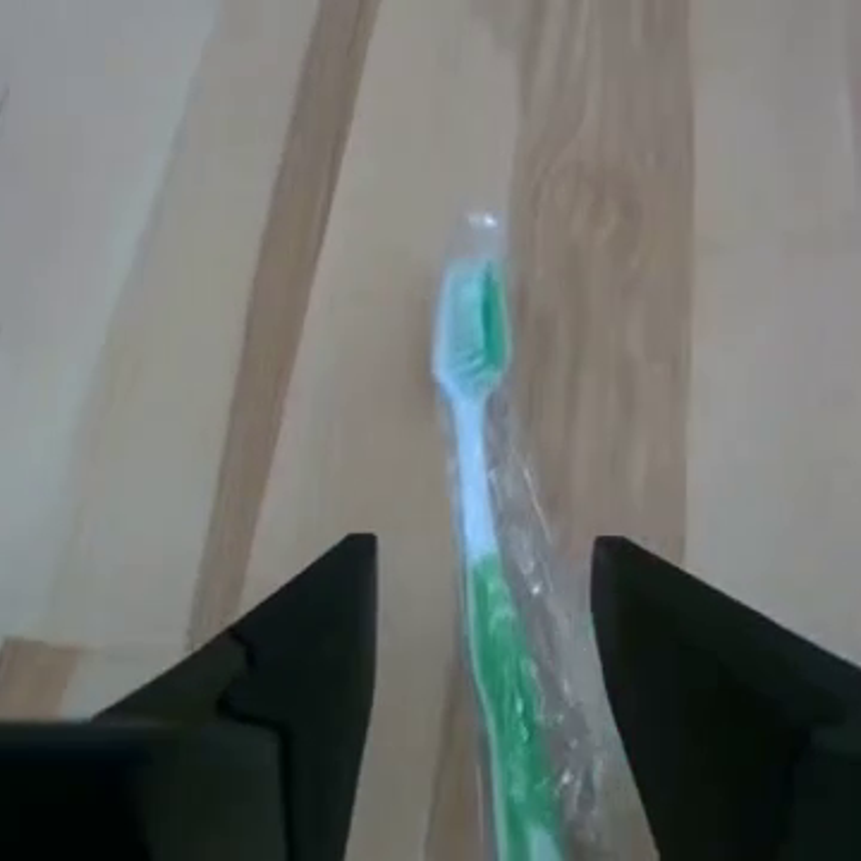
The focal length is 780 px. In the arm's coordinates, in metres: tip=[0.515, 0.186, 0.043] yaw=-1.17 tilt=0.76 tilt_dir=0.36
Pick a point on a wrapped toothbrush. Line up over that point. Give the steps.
Wrapped toothbrush: pixel (481, 513)
Spot straight below the gripper: (454, 622)
Offset right in the image ~ 0.006 m
Offset up in the image ~ 0.022 m
Image right, in the arm's axes = (cos(yaw), sin(yaw)) = (cos(-1.17), sin(-1.17)) = (0.390, -0.921)
Image up, in the arm's axes = (-sin(yaw), cos(yaw)) = (0.921, 0.390)
Move = offset right * image right + offset up * image up = 0.006 * (0.390, -0.921) + 0.022 * (0.921, 0.390) = (0.023, 0.003) m
New position = tip + move = (0.515, 0.186) + (0.023, 0.003) = (0.538, 0.189) m
Distance to move = sqrt(0.023**2 + 0.003**2) = 0.023 m
Already lined up (within 0.02 m)? 0.023 >= 0.02, so no
